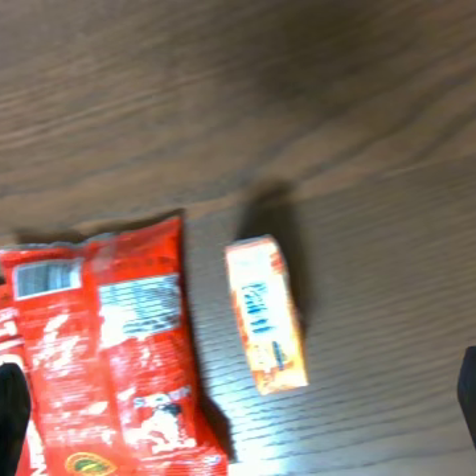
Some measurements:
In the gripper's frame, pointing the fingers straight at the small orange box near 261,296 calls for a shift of 13 millimeters to the right and 41 millimeters down.
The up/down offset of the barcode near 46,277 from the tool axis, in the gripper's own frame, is 51 millimeters down.
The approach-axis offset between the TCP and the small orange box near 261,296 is 104 millimeters.
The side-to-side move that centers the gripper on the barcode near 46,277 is 106 millimeters to the left.
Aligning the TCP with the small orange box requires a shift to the right.
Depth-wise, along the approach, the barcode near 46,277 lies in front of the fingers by 139 millimeters.
